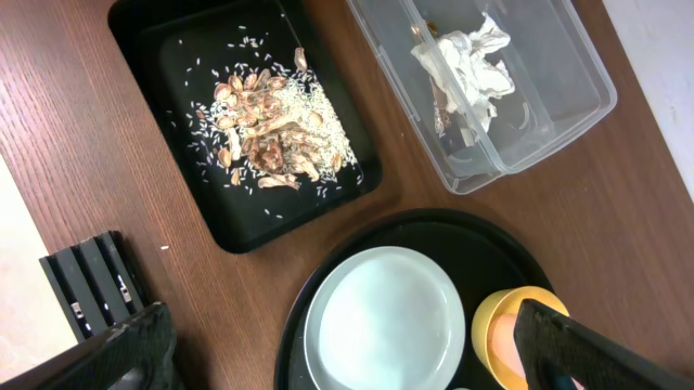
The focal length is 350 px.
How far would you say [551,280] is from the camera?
470mm

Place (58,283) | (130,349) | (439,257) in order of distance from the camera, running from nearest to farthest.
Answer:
(130,349)
(58,283)
(439,257)

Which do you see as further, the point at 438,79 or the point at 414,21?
the point at 438,79

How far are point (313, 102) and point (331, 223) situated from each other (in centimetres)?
14.0

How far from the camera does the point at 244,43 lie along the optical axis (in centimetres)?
39.1

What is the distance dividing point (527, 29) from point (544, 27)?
2.4 centimetres

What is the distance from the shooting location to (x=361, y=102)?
424mm

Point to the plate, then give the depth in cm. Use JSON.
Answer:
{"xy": [378, 303], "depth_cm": 39.9}

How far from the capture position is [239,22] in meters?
0.392

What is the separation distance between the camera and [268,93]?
0.390 meters

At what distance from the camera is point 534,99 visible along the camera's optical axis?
0.475 metres

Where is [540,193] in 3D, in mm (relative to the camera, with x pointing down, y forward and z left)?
(-4, 480, -263)

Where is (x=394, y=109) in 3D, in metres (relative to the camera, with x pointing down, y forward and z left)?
(-0.106, 0.434, -0.056)

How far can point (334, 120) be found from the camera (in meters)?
0.408

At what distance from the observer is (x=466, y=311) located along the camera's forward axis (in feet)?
1.407

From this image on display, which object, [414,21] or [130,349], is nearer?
[130,349]

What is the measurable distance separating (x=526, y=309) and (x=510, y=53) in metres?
0.474

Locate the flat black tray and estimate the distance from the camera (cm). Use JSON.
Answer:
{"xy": [163, 65], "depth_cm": 36.7}

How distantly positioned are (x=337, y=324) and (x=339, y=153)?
0.191 m
